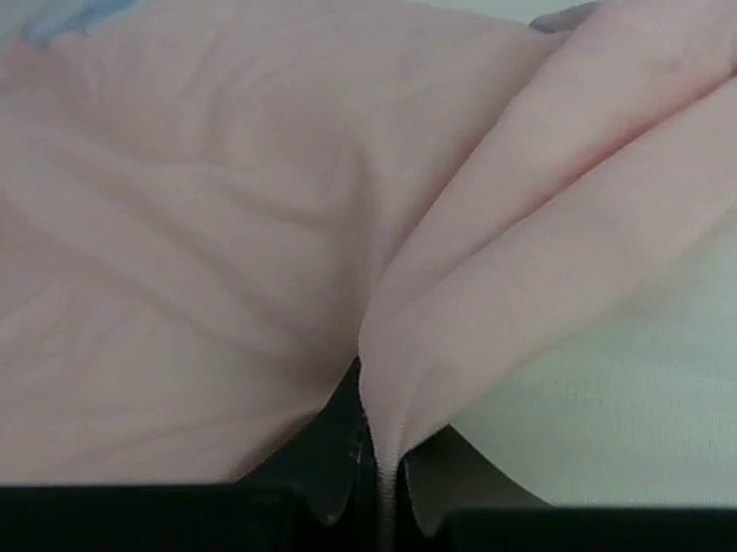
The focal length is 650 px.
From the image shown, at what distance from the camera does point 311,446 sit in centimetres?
9.4

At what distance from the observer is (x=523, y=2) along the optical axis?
0.35 meters

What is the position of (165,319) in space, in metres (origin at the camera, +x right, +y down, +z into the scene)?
(-0.066, 0.014, 0.212)

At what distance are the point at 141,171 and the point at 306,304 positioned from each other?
7.5 centimetres

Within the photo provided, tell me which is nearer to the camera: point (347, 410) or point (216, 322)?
point (347, 410)

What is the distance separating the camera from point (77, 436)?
20.0 centimetres

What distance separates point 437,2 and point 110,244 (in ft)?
0.72

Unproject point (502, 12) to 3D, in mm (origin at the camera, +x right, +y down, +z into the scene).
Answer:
(71, -140, 345)

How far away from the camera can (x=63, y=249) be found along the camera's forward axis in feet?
0.73

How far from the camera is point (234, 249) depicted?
0.694ft

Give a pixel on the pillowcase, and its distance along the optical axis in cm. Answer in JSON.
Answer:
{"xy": [173, 261], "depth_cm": 21.6}

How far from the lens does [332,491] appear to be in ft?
0.25

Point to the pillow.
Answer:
(702, 375)

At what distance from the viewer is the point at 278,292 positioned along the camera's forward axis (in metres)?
0.21

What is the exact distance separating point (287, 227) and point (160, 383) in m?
0.06

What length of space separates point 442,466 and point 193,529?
57 mm

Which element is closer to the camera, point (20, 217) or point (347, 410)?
point (347, 410)

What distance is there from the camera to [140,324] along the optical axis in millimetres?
211
